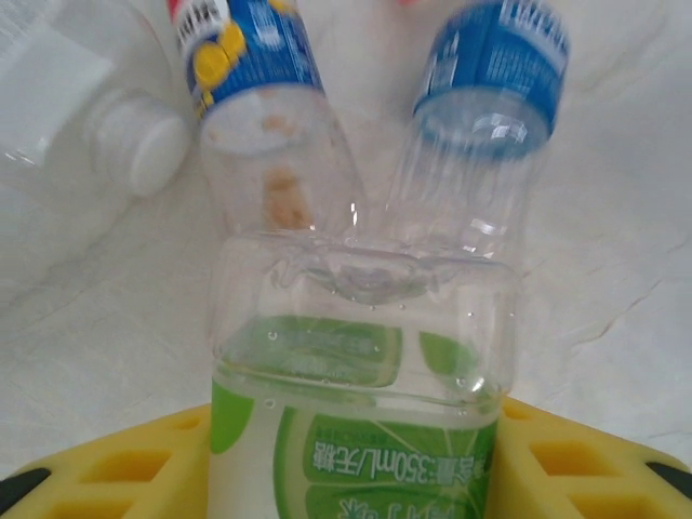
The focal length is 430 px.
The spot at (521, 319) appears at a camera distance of 22.1cm.
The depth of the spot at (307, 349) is 6.4cm.
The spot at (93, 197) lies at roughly 20.1cm from the camera.
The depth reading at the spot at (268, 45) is 16.2cm.
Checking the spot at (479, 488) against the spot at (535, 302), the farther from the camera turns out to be the spot at (535, 302).
